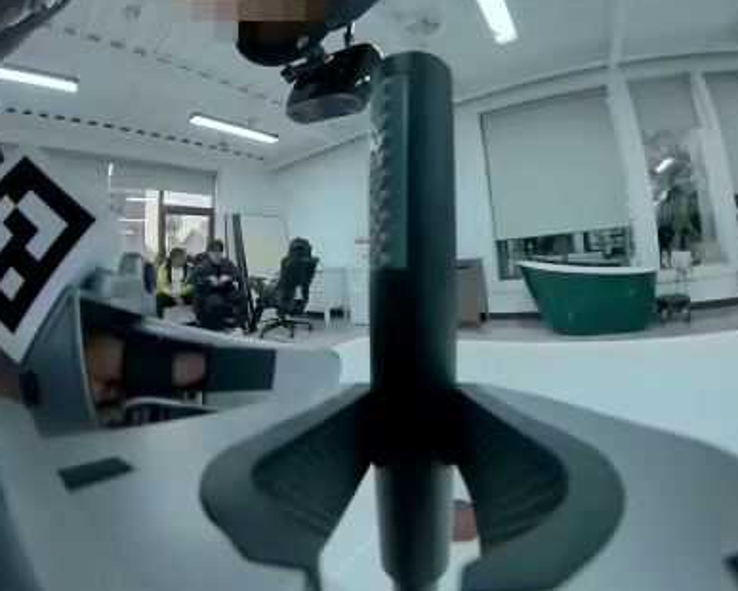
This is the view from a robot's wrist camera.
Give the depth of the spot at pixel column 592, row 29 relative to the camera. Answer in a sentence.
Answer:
Measured from the camera, the spot at pixel column 592, row 29 is 144.5 centimetres away.
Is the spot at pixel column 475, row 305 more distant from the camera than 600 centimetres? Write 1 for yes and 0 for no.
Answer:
0
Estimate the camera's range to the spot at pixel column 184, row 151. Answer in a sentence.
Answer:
Relative to the camera, the spot at pixel column 184, row 151 sits at a depth of 388.8 centimetres.
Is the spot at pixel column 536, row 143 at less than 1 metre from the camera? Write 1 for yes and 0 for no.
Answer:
0
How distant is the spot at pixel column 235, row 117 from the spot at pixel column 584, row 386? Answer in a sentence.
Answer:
The actual distance between the spot at pixel column 584, row 386 and the spot at pixel column 235, row 117 is close to 430.2 centimetres.
